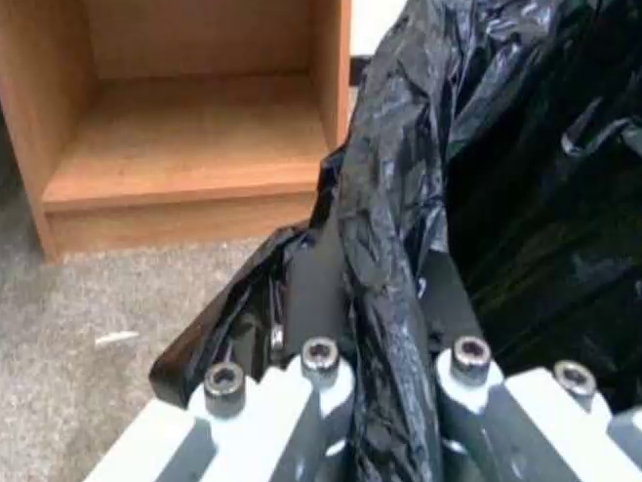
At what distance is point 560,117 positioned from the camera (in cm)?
17.3

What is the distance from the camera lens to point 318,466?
0.088m

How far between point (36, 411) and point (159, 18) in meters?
0.528

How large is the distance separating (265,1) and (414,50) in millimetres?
754

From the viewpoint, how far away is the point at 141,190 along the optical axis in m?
0.609

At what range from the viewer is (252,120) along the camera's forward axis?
73.8 centimetres

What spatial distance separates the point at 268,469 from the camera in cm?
7.1

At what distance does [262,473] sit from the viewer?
0.230ft

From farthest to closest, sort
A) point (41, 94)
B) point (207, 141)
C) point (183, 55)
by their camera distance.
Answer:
point (183, 55) > point (207, 141) > point (41, 94)

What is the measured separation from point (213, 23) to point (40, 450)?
575mm

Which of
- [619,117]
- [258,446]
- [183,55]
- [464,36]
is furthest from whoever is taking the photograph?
[183,55]

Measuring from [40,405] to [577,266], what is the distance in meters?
0.496

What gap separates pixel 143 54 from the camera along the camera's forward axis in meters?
0.825

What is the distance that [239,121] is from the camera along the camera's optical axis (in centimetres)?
73.7

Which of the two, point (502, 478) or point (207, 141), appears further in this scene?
point (207, 141)

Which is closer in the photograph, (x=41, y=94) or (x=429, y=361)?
(x=429, y=361)

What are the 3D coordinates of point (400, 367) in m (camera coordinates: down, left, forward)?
(0.017, -0.015, 0.087)

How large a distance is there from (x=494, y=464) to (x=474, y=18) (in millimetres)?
85

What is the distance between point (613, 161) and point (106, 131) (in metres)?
0.688

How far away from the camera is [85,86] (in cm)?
75.9

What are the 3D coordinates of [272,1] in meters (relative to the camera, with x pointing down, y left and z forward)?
(-0.309, 0.084, 0.815)

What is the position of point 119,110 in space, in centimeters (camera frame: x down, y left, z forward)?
(-15.6, 32.1, 75.2)

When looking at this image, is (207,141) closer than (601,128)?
No
